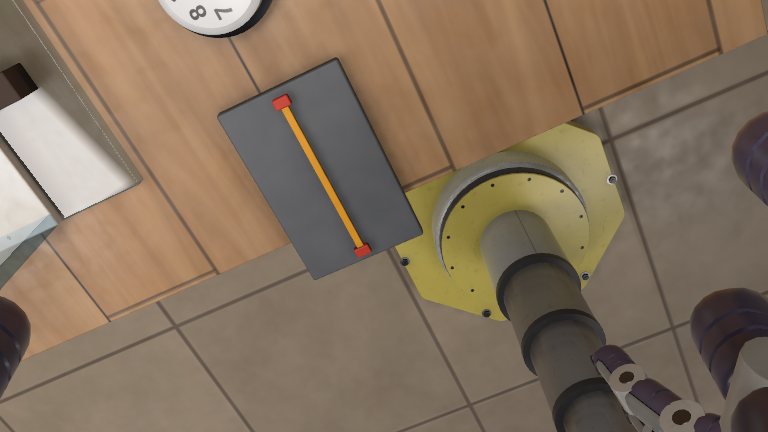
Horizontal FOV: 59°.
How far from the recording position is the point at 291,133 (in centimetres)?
70.5

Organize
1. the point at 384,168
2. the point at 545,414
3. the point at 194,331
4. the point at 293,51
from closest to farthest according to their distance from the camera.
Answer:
the point at 293,51
the point at 384,168
the point at 194,331
the point at 545,414

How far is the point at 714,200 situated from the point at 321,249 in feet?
4.406

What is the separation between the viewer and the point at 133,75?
2.251 ft

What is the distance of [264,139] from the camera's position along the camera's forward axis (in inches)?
27.81

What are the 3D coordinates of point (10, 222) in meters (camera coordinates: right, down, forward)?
(-0.401, 0.007, 0.724)

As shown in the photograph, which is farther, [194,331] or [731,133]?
[194,331]

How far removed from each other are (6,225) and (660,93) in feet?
4.648

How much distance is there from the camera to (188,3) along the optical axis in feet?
2.007

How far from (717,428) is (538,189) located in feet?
3.792

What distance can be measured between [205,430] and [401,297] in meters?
0.733

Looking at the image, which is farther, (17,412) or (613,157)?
(17,412)

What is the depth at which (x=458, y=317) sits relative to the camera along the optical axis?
1.864 metres

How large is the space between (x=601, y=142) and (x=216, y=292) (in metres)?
1.055

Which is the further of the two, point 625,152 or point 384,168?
point 625,152

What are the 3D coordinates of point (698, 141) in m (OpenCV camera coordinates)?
(0.777, -0.184, 1.666)

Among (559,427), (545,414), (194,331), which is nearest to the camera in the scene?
(559,427)

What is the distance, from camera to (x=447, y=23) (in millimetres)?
676

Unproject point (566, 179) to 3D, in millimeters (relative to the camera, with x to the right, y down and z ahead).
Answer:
(424, -85, 1566)

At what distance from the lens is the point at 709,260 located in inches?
71.50

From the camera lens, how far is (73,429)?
1.982 metres

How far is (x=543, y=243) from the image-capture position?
4.607 ft

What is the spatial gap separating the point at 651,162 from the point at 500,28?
1.148 metres
